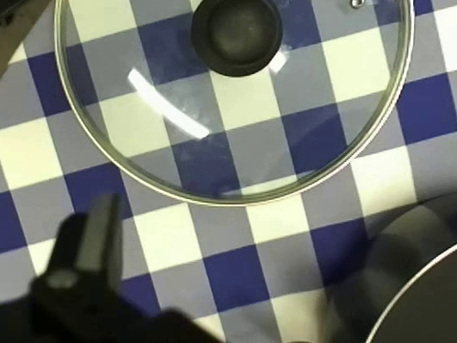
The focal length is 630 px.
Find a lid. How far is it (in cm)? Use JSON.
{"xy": [236, 5], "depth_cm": 40.2}
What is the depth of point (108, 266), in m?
0.12
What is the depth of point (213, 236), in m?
0.47
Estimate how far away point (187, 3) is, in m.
0.45
